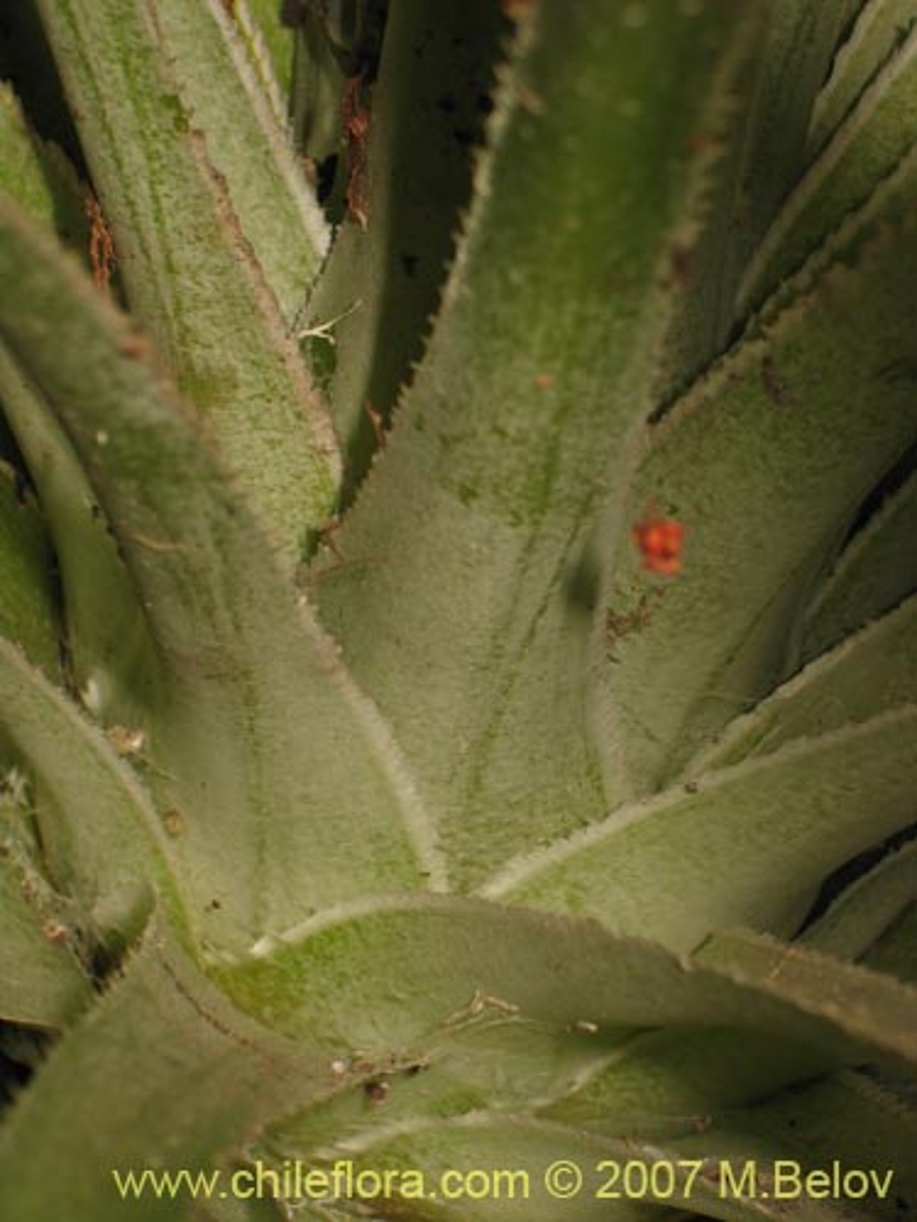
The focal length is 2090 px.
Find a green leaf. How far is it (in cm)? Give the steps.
Pixel: (492, 1010)
Edges: (223, 986), (869, 1049)
Apparent span = sqrt((869 - 223)**2 + (1049 - 986)**2) = 649 px
Real span ~ 6.7 cm
Distance = focal length * real span / apparent span = 2090 * 6.7 / 649 = 21.6 cm
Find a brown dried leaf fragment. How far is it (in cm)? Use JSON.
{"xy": [99, 245], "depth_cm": 21.8}
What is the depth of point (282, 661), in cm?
20.2
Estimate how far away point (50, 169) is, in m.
0.224
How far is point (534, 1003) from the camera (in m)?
0.210
